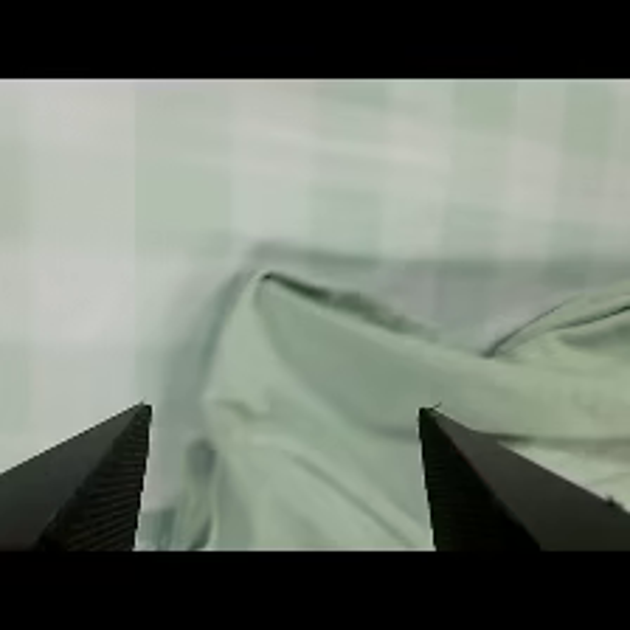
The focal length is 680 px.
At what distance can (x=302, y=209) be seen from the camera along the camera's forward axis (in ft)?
0.974

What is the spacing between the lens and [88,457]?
93 mm

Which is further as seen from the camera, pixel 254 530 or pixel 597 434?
pixel 597 434

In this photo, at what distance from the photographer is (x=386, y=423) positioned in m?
0.345

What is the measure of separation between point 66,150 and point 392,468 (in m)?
0.222

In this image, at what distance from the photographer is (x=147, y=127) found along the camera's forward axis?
25.9 cm

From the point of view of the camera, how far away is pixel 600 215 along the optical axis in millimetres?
392

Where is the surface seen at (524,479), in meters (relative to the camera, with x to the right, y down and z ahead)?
(0.030, 0.020, 0.089)

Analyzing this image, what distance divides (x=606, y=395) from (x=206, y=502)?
27.1 cm

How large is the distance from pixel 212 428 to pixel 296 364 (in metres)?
0.048

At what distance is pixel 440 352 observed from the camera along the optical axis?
1.157 ft

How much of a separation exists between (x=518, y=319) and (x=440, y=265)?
0.068 meters

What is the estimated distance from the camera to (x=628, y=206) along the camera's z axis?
40.2 cm

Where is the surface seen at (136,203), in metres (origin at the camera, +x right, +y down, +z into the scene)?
(-0.061, -0.047, 0.262)

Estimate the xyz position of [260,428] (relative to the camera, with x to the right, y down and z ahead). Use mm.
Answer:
(-15, 47, 309)

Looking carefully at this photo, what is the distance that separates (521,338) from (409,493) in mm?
107

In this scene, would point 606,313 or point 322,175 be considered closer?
point 322,175

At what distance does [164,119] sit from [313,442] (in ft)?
0.531

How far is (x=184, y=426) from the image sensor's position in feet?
0.953

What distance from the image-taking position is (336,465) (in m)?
0.335

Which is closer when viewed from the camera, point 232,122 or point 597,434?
point 232,122
